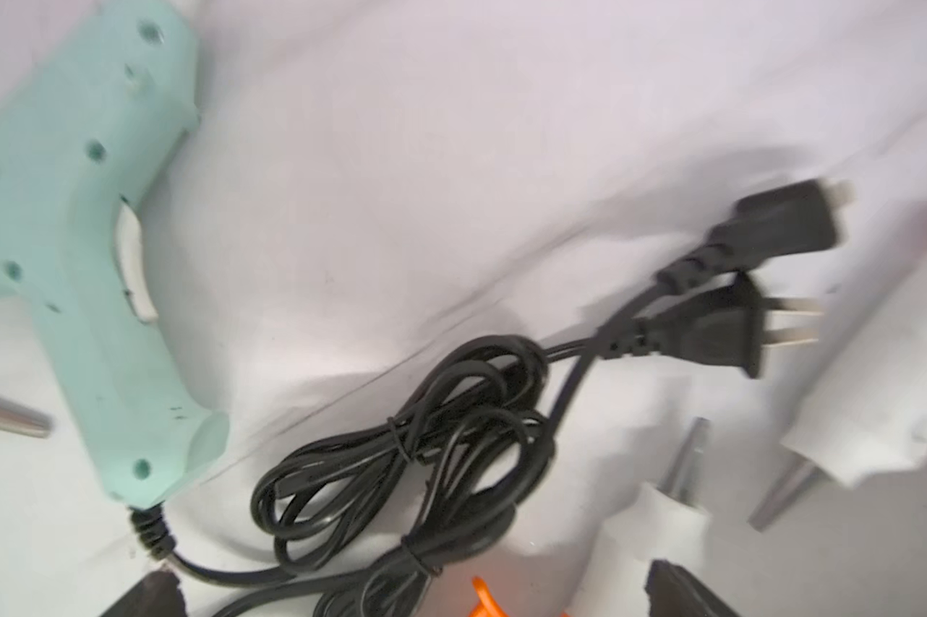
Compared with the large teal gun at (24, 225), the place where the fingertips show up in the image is lower.
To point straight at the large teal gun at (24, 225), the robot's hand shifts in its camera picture up.
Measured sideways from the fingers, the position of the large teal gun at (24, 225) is 0.100 metres left.
